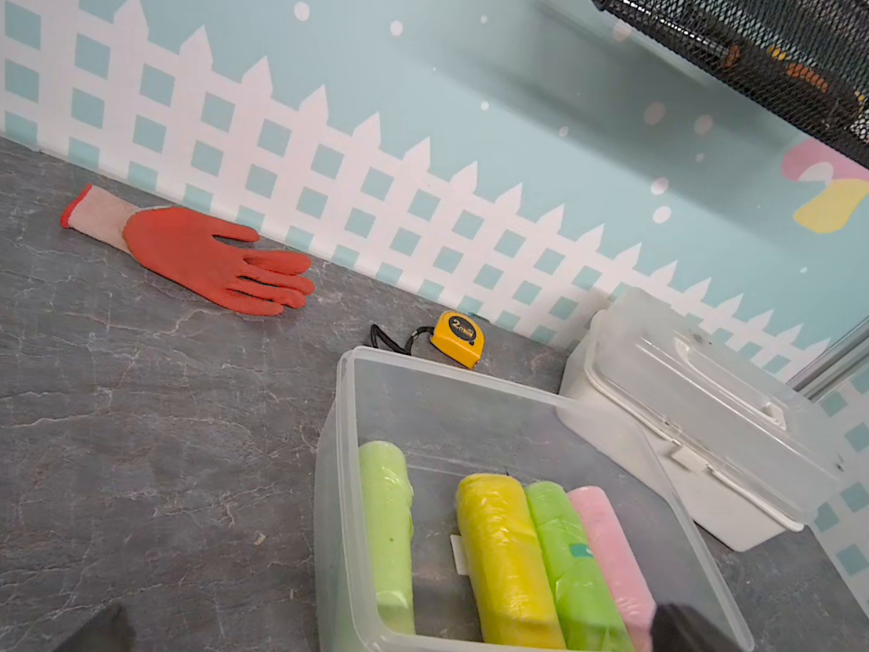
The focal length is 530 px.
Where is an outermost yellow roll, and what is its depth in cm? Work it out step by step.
Pixel: (508, 575)
Opposite edges: (469, 574), (541, 556)
Span in pixels = sqrt((541 - 469)^2 + (574 - 556)^2) = 74 px
True span: about 5.3 cm
Distance = focal length * true span / span in pixels = 530 * 5.3 / 74 = 38.0 cm
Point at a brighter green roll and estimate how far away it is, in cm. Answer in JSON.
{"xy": [592, 621], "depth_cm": 36.8}
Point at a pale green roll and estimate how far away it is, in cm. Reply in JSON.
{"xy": [382, 464], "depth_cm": 37.3}
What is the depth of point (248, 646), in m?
0.307
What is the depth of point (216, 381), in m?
0.427
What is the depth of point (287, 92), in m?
0.538
